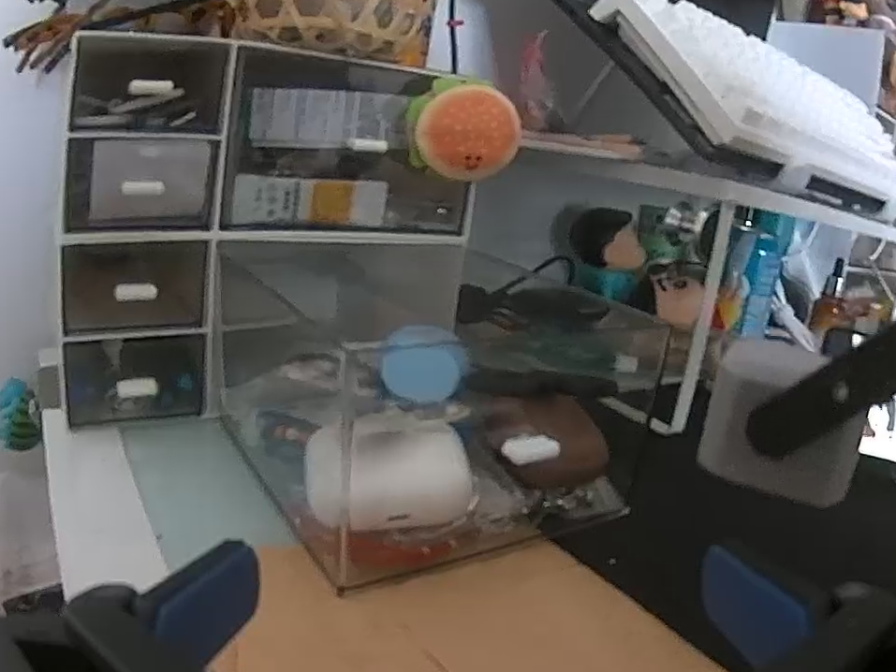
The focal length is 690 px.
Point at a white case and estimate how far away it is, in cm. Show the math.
Position in the image: (386, 475)
Endpoints: (304, 479), (470, 466)
Span in pixels = √((470 - 304)² + (479 - 466)²) = 167 px
Physical span ≈ 5.8 cm
Depth = focal length · physical span / span in pixels = 690 · 5.8 / 167 = 24.0 cm
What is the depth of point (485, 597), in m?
0.23
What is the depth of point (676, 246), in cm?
68.0
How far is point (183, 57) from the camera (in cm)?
26.6
